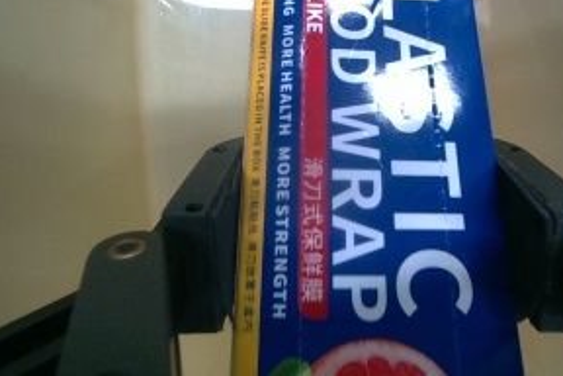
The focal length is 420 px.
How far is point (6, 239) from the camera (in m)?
0.11
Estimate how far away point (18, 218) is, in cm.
11.2
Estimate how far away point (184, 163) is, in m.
0.23
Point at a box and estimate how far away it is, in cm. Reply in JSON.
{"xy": [374, 281], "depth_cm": 8.0}
